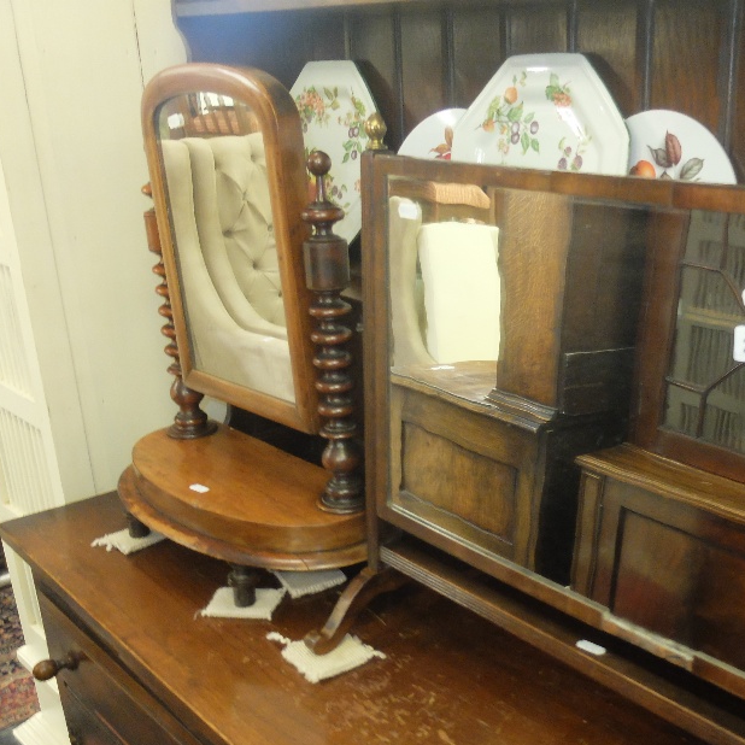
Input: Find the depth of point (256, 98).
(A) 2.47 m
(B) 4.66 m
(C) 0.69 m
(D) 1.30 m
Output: D
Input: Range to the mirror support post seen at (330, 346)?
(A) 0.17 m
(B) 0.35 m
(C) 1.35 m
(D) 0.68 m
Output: C
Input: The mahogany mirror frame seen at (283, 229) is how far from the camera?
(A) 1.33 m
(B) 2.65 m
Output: A
